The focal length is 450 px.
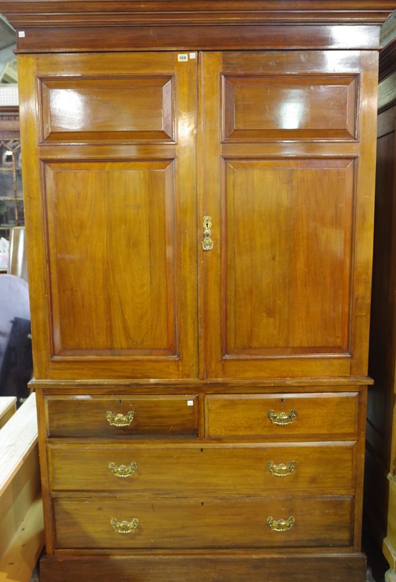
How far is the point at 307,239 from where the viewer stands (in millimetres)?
1567

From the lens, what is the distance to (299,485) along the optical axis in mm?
1659

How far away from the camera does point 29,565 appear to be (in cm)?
177

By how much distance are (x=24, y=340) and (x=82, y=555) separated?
3.79 feet

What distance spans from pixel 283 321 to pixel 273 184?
48 cm

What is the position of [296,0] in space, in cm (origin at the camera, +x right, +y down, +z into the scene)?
(31, -92, 142)

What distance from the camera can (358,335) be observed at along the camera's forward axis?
1602 mm

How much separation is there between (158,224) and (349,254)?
679 millimetres

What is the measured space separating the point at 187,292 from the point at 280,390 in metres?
0.49

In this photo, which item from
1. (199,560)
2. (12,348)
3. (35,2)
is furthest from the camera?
(12,348)

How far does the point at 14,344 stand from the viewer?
242 centimetres

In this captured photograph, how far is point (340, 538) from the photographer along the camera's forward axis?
1.68 meters

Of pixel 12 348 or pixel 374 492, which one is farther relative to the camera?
pixel 12 348

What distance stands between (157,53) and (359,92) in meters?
0.68

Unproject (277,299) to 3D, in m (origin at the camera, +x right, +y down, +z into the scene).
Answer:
(0.28, 0.03, 1.59)

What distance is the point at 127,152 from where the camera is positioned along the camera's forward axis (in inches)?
60.1

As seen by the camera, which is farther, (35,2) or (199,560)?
(199,560)

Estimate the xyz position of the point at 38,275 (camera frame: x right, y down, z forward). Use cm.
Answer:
(-56, -5, 159)

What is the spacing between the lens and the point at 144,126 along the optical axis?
152 cm

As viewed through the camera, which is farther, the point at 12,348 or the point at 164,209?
the point at 12,348

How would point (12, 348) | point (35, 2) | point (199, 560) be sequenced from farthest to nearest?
point (12, 348) → point (199, 560) → point (35, 2)

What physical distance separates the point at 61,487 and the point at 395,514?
49.4 inches

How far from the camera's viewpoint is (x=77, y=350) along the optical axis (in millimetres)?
1629
